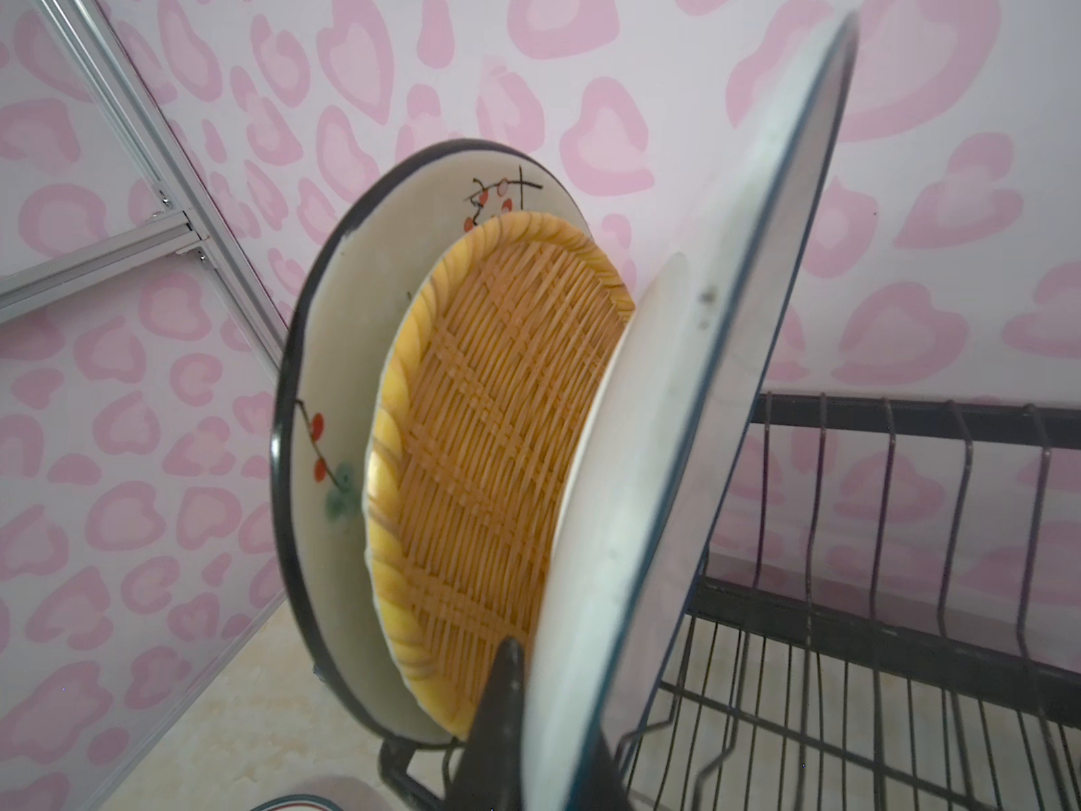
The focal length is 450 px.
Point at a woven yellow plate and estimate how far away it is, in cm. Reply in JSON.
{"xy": [496, 434], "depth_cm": 15.5}
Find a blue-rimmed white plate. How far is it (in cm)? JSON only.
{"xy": [672, 457], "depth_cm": 6.3}
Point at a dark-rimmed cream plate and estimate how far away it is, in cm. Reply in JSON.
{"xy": [328, 392], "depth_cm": 10.7}
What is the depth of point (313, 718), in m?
0.44
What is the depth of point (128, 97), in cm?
44.6
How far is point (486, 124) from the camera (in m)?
0.31
